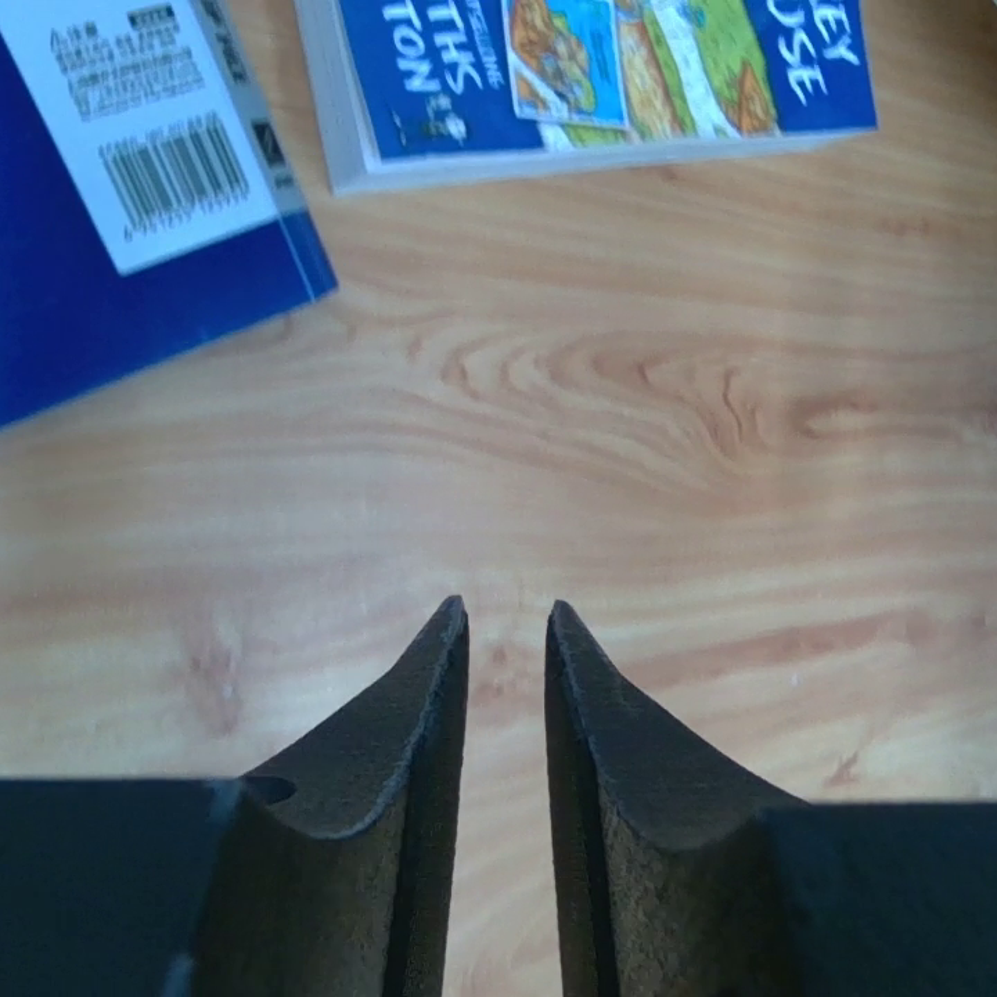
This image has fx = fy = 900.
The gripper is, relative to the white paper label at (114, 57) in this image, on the right.
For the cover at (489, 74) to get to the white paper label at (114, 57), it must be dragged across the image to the left.
